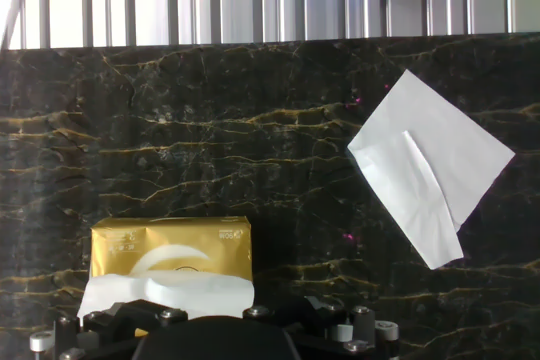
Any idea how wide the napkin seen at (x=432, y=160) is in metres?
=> 0.13 meters
